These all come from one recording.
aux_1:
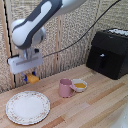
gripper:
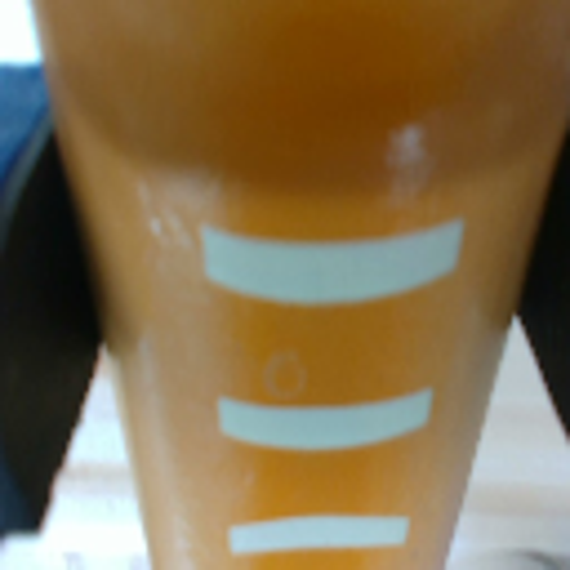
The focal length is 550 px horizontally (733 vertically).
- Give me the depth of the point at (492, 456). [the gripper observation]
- 36.9 cm
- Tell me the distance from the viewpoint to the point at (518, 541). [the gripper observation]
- 42.1 cm
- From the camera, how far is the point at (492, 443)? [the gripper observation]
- 36.2 cm
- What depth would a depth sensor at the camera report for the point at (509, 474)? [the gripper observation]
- 37.9 cm
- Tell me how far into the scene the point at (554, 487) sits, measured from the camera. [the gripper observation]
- 38.8 cm
